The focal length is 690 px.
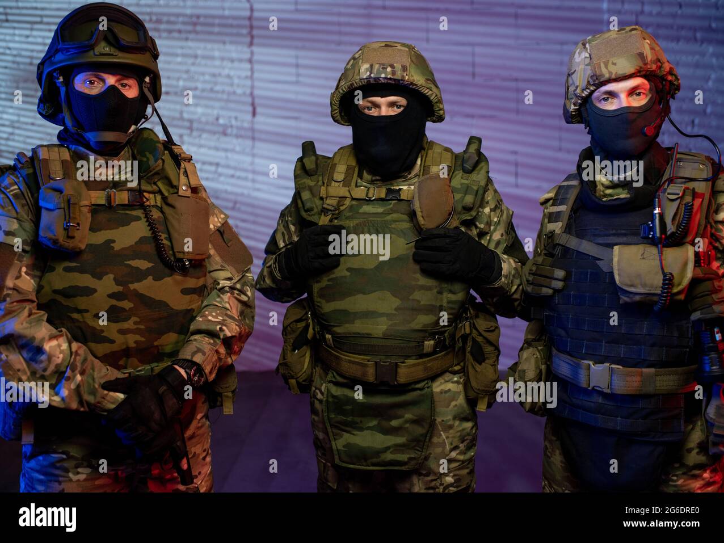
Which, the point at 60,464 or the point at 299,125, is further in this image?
the point at 299,125

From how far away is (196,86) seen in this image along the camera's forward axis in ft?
16.7

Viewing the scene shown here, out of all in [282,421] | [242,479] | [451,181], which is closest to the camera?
[451,181]

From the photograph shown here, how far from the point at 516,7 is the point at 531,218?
56.6 inches

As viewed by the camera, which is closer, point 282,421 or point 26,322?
point 26,322

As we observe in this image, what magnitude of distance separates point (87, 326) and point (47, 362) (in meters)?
0.20

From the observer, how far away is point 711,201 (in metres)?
2.29

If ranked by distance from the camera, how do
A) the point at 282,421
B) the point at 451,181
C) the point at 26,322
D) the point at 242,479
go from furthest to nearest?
the point at 282,421
the point at 242,479
the point at 451,181
the point at 26,322

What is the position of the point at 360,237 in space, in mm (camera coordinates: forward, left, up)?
(2467, 5, 121)

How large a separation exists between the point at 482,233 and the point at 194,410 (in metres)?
1.23

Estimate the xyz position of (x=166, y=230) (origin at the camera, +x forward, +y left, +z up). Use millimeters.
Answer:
(2382, 672, 142)

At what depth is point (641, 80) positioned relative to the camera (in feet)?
7.59

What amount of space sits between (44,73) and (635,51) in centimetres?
199

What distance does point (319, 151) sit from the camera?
5163 mm

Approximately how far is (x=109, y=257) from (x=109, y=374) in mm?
379

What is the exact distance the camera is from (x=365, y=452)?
2.45 meters

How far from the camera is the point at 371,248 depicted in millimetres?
2469

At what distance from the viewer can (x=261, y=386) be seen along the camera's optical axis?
542cm

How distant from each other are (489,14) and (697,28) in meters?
1.34

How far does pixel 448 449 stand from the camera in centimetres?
250

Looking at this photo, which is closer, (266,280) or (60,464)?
(60,464)

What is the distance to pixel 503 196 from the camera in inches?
195

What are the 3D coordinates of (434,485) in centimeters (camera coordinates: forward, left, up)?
(250, -26, -77)
